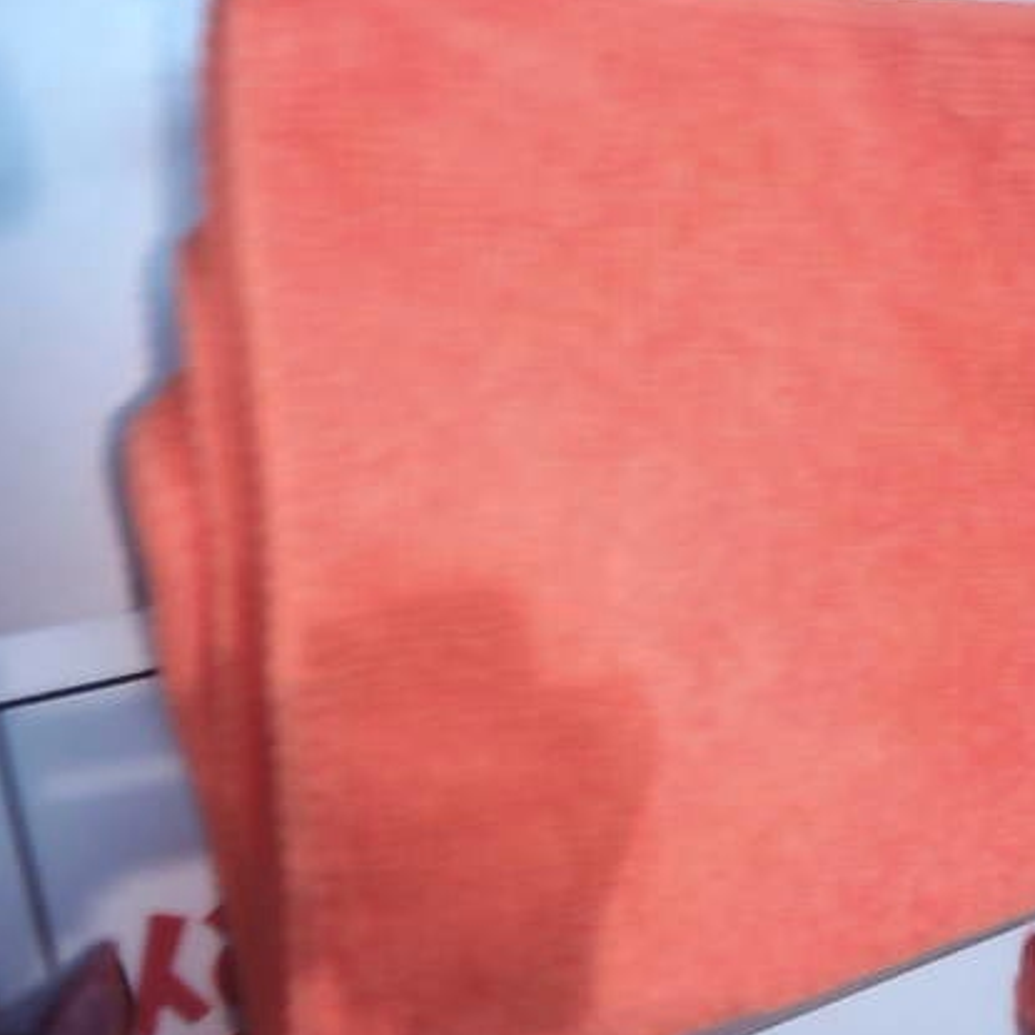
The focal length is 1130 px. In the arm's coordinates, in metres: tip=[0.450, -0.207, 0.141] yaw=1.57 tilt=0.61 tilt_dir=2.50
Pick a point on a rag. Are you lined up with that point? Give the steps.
Rag: at (709, 502)
Going straight down, the gripper lands at: (450, 818)
Gap right in the image ≈ 0.037 m
Gap up in the image ≈ 0.040 m
Image right, in the arm's axes = (cos(yaw), sin(yaw)) = (cos(1.57), sin(1.57)) = (0.001, 1.000)
Image up, in the arm's axes = (-sin(yaw), cos(yaw)) = (-1.000, 0.001)
Move = gap right × image right + gap up × image up = 0.037 × (0.001, 1.000) + 0.040 × (-1.000, 0.001) = (-0.040, 0.037) m
Target = tip + move = (0.450, -0.207) + (-0.040, 0.037) = (0.410, -0.170) m
Distance to move = √((-0.040)² + 0.037²) = 0.054 m
Lined up (within 0.02 m)? 0.054 ≥ 0.02, so no
